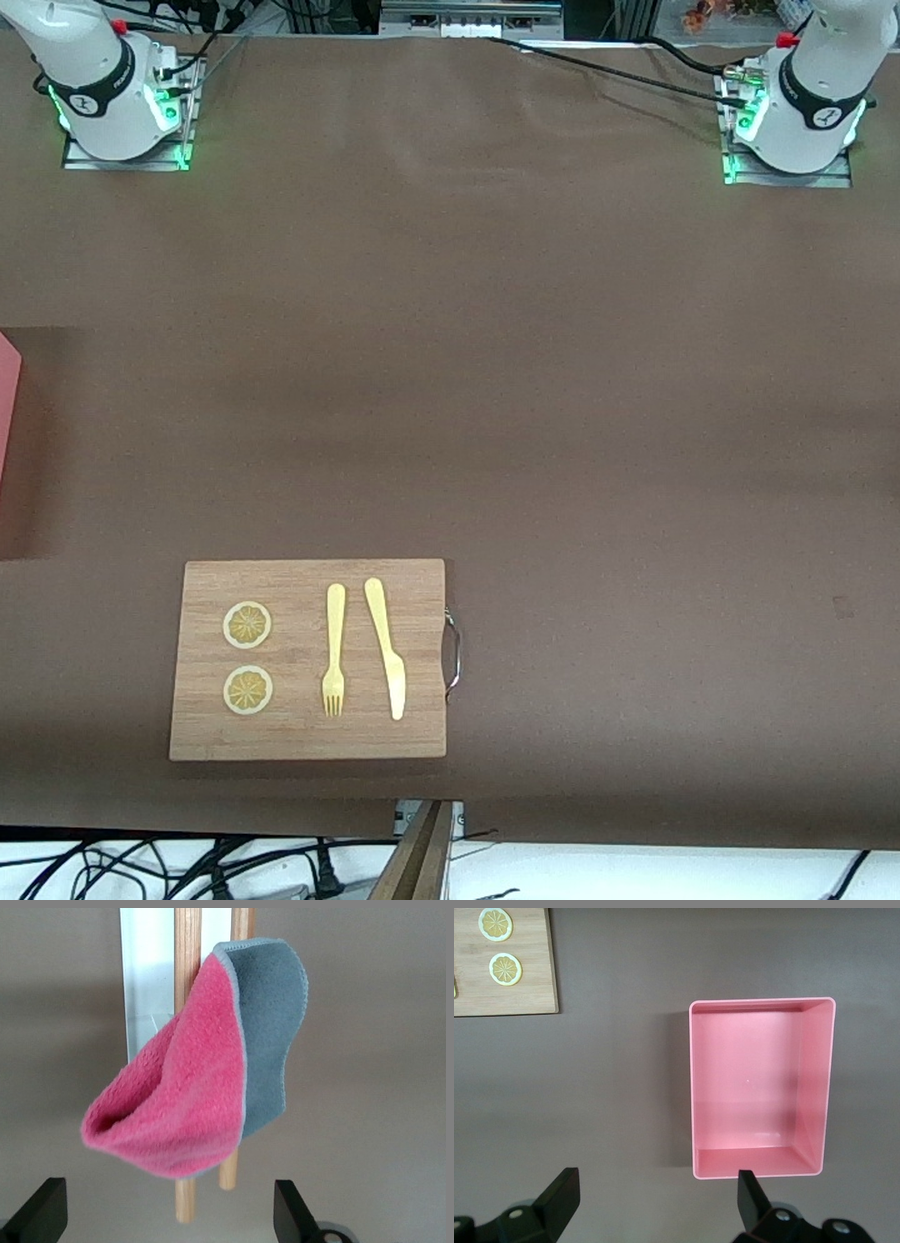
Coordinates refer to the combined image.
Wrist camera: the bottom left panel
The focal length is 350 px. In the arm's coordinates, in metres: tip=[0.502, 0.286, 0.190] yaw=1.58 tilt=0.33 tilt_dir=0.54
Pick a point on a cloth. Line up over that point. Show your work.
Cloth: pixel (196, 1094)
Going straight down, the gripper lands at: (166, 1148)
Error right in the picture: about 0.016 m
Error up in the picture: about 0.032 m
Picture right, in the arm's axes = (cos(yaw), sin(yaw)) = (cos(1.58), sin(1.58)) = (-0.009, 1.000)
Picture up, in the arm's axes = (-sin(yaw), cos(yaw)) = (-1.000, -0.009)
Move = error right * picture right + error up * picture up = 0.016 * (-0.009, 1.000) + 0.032 * (-1.000, -0.009) = (-0.032, 0.016) m
New position = tip + move = (0.502, 0.286) + (-0.032, 0.016) = (0.470, 0.302) m
Distance to move = sqrt((-0.032)^2 + 0.016^2) = 0.036 m
Already lined up (within 0.02 m)? 0.036 >= 0.02, so no
